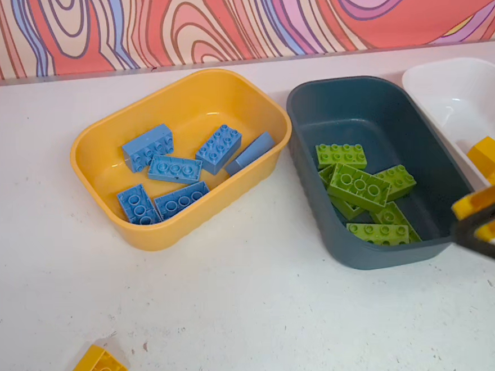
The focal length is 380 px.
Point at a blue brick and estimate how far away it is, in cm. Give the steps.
Location: (172, 167)
Edge pixels: (149, 166), (200, 173)
Size in the image = sqrt((200 - 149)^2 + (173 - 166)^2) = 51 px
Actual size: about 6.6 cm
Distance = focal length * actual size / size in the image = 380 * 6.6 / 51 = 49.2 cm
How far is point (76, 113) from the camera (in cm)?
54.9
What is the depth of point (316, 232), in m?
0.448
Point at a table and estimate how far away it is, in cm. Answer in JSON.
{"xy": [260, 325], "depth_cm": 38.5}
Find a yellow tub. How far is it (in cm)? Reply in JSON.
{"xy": [144, 238], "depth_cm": 38.5}
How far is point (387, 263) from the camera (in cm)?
39.7
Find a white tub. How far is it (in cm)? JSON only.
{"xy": [459, 94], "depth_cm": 57.2}
